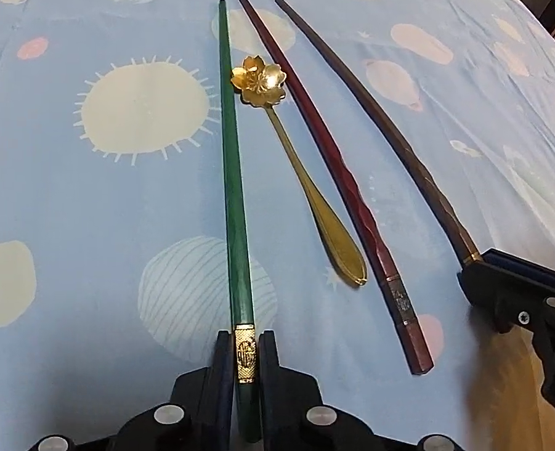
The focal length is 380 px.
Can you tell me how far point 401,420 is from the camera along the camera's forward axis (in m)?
0.120

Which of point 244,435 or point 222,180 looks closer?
point 244,435

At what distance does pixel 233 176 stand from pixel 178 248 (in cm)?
3.8

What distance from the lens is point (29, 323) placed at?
11.0cm

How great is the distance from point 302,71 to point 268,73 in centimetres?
3.1

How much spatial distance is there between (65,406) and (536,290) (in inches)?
6.76

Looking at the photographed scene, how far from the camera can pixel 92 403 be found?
103mm

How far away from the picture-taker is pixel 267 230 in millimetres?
144

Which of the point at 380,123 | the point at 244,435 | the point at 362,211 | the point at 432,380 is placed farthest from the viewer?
the point at 380,123

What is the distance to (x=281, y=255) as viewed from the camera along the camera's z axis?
0.141 meters

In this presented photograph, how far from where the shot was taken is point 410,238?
0.511 feet

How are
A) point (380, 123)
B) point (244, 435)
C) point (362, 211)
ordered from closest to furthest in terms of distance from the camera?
1. point (244, 435)
2. point (362, 211)
3. point (380, 123)

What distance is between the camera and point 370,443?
0.067 meters

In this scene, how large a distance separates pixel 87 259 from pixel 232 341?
0.060m

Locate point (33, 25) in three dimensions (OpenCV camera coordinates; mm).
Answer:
(-148, -128, 176)

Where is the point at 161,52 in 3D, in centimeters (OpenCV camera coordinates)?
(-5.9, -9.3, 17.9)

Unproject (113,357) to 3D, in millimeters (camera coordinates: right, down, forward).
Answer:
(-54, 43, 112)

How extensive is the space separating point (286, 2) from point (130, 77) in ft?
0.402

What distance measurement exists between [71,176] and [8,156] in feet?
0.120

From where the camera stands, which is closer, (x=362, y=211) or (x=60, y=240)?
(x=60, y=240)

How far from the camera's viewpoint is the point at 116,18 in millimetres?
188

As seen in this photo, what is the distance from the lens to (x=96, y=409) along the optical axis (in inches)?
4.04

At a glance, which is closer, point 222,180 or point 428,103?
point 222,180
